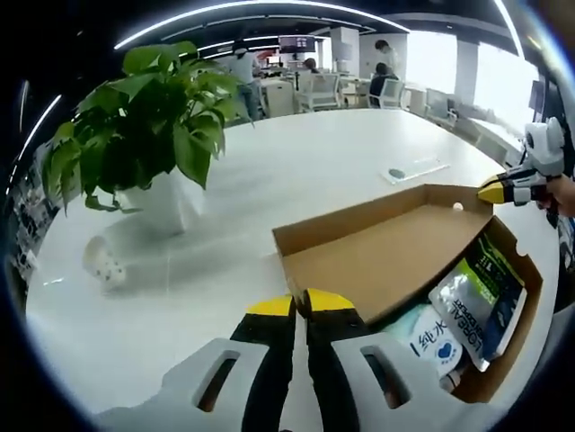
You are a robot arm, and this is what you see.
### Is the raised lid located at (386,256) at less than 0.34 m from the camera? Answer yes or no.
yes

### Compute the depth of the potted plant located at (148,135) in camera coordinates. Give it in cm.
approximately 17 cm

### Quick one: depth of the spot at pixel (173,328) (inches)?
approximately 7 in

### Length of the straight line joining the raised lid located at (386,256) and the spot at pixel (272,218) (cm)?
approximately 20 cm

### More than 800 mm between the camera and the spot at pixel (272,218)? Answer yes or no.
no

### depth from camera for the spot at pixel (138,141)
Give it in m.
approximately 0.16 m

